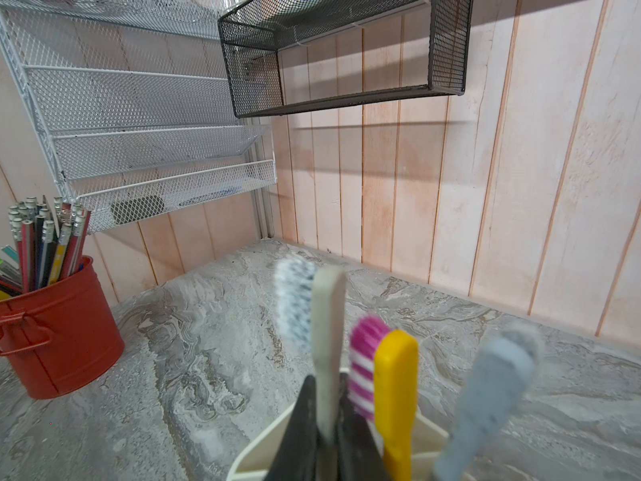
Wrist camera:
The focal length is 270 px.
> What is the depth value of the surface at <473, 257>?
405 mm
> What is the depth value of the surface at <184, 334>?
379 mm
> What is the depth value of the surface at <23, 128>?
386 mm
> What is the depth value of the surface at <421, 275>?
474 mm
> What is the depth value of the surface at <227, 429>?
254 mm
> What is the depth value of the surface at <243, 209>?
650 mm
